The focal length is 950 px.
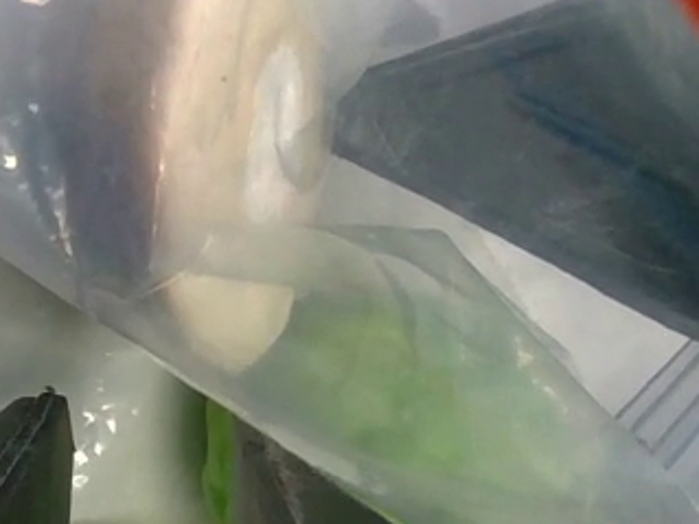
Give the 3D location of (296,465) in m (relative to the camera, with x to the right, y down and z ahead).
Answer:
(-0.006, 0.023, 0.109)

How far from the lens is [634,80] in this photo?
18.8cm

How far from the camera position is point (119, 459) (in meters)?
0.19

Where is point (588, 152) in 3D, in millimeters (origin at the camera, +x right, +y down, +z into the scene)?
(44, -20, 192)

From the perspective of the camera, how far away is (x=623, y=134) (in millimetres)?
190

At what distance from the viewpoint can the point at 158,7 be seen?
0.15 meters

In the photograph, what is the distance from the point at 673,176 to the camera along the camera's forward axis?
0.19m

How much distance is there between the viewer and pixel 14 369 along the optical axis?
0.16 meters

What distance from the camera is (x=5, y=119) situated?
15.2 centimetres

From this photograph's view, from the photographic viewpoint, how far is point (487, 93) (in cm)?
19.5

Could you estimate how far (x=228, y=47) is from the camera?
0.16 m
